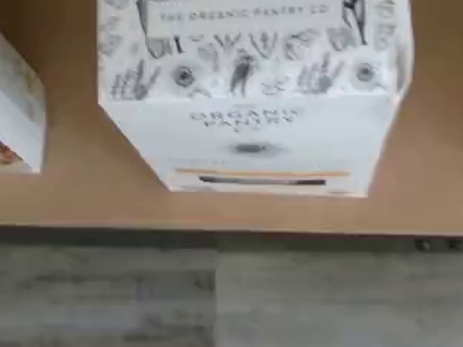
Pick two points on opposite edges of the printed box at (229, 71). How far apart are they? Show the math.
Actual size ≈ 12.3 cm
Endpoints: (98, 71), (410, 71)
Size in pixels = 410 − 98 = 312 px
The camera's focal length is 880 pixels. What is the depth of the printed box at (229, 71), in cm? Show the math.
Depth = focal length × actual size / size in pixels = 880 × 12.3 / 312 = 34.7 cm
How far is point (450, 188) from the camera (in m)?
0.517
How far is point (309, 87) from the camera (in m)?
0.345
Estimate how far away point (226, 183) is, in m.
0.496
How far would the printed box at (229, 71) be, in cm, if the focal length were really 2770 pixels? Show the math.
Depth = focal length × actual size / size in pixels = 2770 × 12.3 / 312 = 109.2 cm
